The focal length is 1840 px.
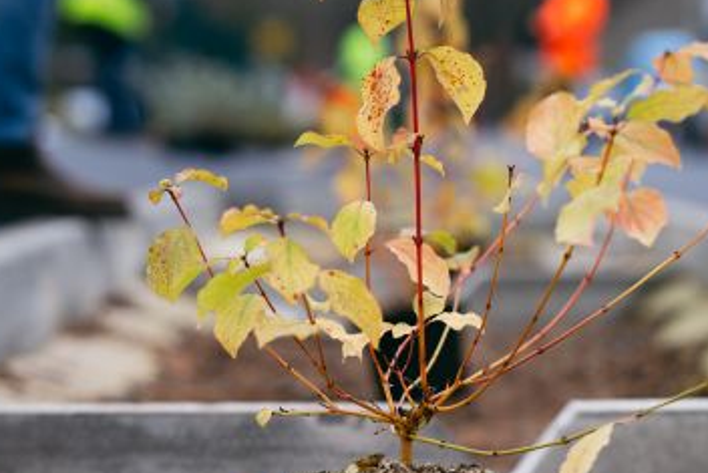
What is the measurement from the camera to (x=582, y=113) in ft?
9.72

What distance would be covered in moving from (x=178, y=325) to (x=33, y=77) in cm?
133

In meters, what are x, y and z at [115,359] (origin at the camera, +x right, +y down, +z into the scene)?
(-0.74, 0.38, 5.73)

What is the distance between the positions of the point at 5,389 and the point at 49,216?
1797mm

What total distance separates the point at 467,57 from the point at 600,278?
476 cm

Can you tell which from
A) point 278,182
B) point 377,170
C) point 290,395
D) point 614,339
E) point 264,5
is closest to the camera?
point 290,395

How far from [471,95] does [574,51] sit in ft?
54.7

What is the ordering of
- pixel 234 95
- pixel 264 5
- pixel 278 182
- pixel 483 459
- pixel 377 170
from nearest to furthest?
pixel 483 459 → pixel 377 170 → pixel 278 182 → pixel 234 95 → pixel 264 5

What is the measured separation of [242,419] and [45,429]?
0.42 meters

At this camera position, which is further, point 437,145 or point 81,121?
point 81,121

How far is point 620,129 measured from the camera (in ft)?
9.52

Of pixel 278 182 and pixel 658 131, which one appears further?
pixel 278 182

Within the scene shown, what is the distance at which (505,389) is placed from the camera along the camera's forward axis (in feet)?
20.6

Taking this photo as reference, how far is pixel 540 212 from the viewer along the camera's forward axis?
422 inches

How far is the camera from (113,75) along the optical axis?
20759 mm

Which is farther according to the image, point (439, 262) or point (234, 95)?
point (234, 95)

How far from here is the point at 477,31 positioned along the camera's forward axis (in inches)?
2033

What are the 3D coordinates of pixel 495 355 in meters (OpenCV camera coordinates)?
(0.55, 0.46, 7.08)

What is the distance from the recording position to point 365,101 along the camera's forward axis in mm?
2876

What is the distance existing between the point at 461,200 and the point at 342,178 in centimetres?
125

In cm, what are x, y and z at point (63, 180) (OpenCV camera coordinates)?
(-102, -20, 651)

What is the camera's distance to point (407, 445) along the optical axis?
9.90 feet

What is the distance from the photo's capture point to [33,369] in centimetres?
507
